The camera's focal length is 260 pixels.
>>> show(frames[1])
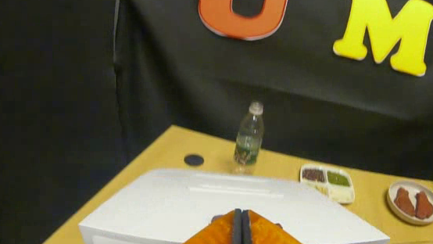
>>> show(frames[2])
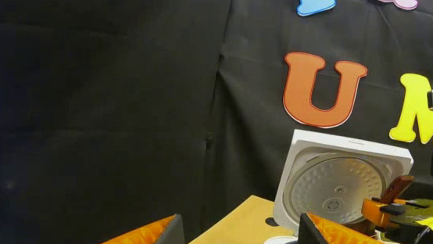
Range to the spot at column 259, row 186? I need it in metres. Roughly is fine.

0.92 m.

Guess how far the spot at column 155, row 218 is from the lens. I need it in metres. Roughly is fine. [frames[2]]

0.88 m.

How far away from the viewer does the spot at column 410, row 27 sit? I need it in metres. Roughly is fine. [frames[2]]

0.65 m.

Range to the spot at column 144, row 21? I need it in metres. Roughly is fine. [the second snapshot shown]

0.67 m.

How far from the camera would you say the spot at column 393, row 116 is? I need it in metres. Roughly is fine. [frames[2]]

0.72 m.

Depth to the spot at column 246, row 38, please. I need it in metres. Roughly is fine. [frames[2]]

0.93 m.

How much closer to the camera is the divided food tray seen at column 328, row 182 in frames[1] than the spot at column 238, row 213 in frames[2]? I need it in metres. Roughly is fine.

0.15 m.

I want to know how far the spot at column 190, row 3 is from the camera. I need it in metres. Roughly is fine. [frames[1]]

0.68 m.

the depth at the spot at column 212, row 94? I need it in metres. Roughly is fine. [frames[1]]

0.76 m.

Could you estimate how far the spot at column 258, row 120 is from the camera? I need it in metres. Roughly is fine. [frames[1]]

0.51 m.

